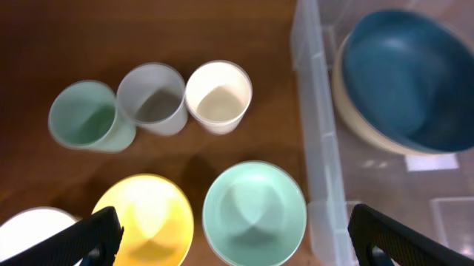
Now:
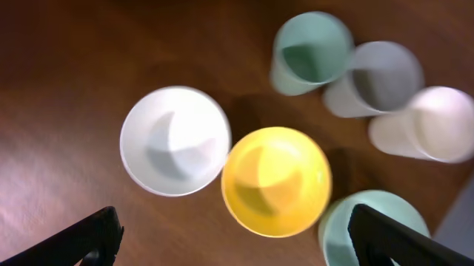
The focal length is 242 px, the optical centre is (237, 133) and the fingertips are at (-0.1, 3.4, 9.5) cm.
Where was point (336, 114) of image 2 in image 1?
[170, 134]
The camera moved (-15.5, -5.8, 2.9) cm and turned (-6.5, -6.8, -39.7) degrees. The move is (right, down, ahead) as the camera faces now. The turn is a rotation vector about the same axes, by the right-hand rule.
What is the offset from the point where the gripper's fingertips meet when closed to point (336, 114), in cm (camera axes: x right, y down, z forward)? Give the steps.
Same point in image 1: (170, 134)
Lens distortion: small
Corrected for the turn = (170, 134) rotated by (6.5, 6.8, 39.7) degrees = (221, 76)
Shift in x = 221 - 336 = -115 px
Pixels from centre = 221 - 237 = -16 px
Depth = (focal length * move right - pixels from centre * move ahead) / shift = (242 * (-15.5) - (-16) * 2.9) / (-115) = (-3751 - (-46.4)) / (-115) = -3704.6 / (-115) = 32.2 cm
Right of the camera = (x - centre x) * depth / focal length = (336 - 237) * 32.2 / 242 = 13.2 cm
Down from the camera = (y - centre y) * depth / focal length = (114 - 133) * 32.2 / 242 = -2.5 cm
Offset = (right, down, depth) - fingertips = (13.2, -2.5, 32.2) - (-0.1, 3.4, 9.5) = (13.3, -5.9, 22.7) cm
Would closing now pinch that exact spot? no
